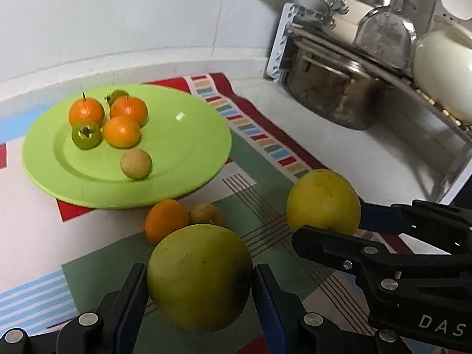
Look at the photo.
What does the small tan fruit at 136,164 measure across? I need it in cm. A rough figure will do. Approximately 3 centimetres
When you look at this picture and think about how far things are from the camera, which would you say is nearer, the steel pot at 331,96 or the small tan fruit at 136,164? The small tan fruit
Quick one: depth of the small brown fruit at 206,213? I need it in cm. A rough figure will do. Approximately 19 centimetres
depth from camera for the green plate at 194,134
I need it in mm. Approximately 281 millimetres
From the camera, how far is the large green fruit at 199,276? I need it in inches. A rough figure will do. Approximately 4 inches
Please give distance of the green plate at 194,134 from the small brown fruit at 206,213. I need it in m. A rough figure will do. Approximately 0.12 metres
